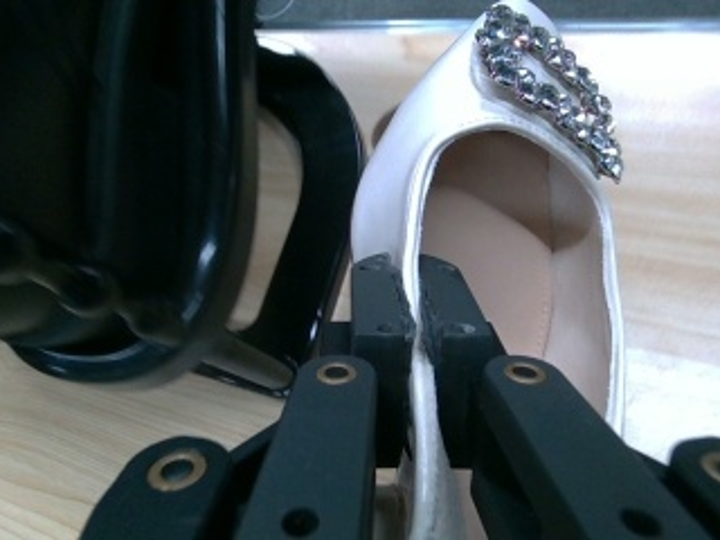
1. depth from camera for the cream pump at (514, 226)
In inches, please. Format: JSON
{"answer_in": 6.6}
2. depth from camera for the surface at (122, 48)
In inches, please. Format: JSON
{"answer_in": 5.8}
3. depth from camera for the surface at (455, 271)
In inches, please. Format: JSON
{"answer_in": 4.4}
